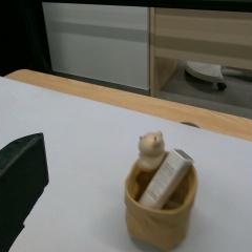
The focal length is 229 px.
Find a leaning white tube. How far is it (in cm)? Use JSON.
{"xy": [166, 178], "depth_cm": 22.1}
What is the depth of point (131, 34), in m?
1.44
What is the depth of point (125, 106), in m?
0.50
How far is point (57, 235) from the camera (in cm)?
25.2
